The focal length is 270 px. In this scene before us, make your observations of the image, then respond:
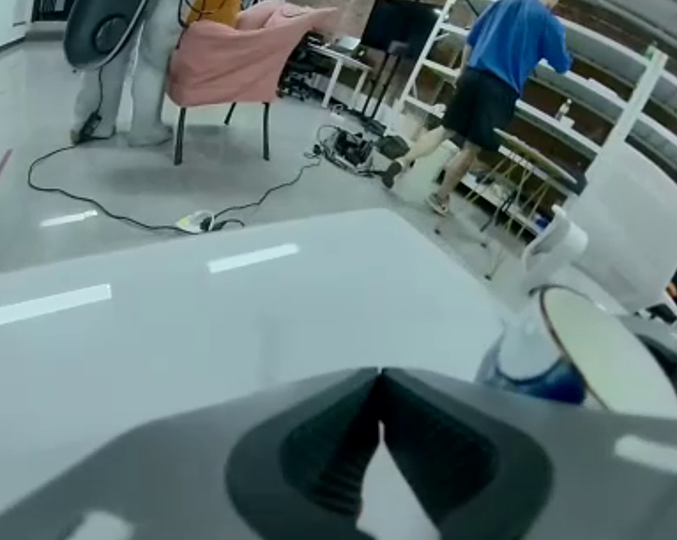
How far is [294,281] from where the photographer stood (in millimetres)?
240

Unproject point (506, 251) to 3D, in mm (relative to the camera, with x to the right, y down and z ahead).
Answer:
(1166, -108, 1643)

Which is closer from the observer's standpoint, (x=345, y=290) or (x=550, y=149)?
(x=345, y=290)

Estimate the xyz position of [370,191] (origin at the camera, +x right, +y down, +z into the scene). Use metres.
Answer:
(0.188, -0.476, 1.560)

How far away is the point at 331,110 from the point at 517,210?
104.12 inches

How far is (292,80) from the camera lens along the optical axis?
11.562 ft

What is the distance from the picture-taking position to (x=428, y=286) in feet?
0.992

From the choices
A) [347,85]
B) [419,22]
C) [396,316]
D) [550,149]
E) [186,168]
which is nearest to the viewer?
[396,316]

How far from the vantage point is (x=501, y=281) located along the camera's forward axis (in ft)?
4.261

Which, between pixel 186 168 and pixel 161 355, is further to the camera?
pixel 186 168

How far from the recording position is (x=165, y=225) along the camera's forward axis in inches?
31.63

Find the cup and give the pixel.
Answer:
(580, 350)

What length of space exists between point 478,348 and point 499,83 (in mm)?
1632

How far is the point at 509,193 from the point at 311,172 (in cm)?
186.3

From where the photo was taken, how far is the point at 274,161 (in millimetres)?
1420

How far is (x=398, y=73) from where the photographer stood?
2.810 meters

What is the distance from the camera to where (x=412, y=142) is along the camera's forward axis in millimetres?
2658

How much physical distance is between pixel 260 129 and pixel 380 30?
2362mm
